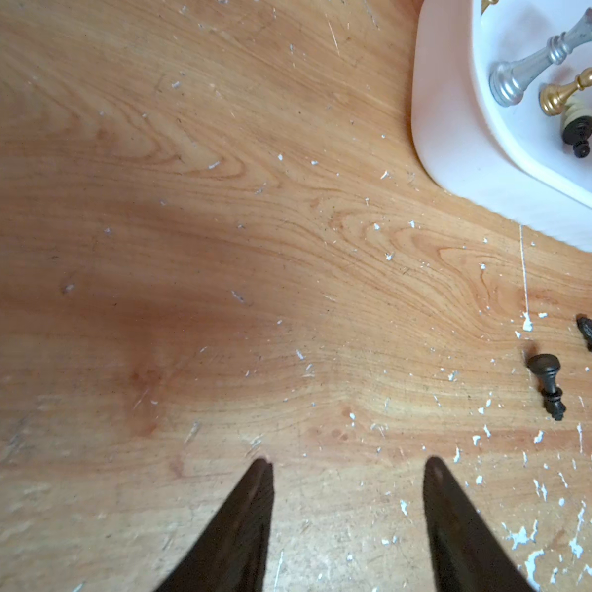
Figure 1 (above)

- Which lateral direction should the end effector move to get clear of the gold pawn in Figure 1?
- left
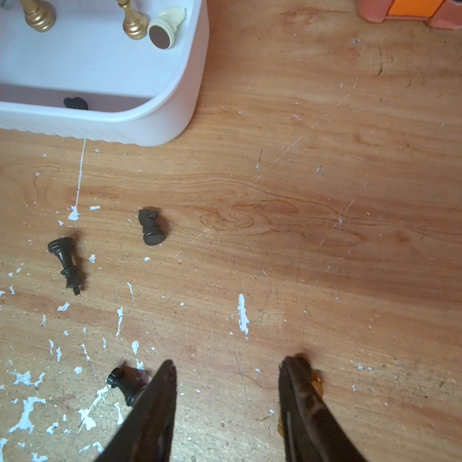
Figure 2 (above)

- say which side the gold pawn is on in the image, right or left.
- left
